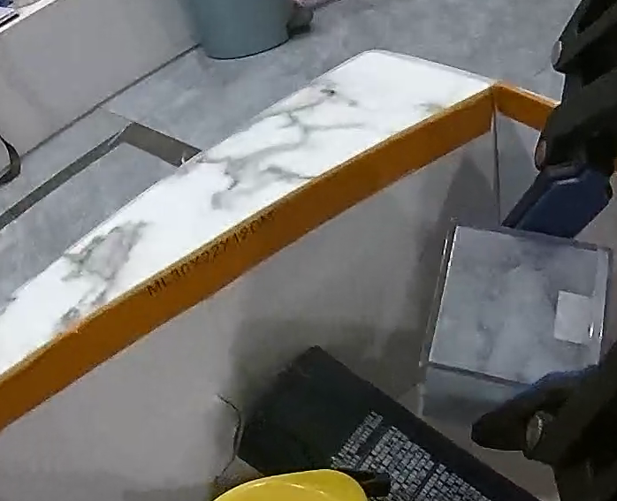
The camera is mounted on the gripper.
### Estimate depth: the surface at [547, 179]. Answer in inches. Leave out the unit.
6.4

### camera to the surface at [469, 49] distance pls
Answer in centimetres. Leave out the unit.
138.2

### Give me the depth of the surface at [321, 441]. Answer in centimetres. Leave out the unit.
17.4

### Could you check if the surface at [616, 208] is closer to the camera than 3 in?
No

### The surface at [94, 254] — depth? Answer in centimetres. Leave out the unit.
36.9

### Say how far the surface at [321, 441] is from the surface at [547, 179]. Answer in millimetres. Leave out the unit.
93

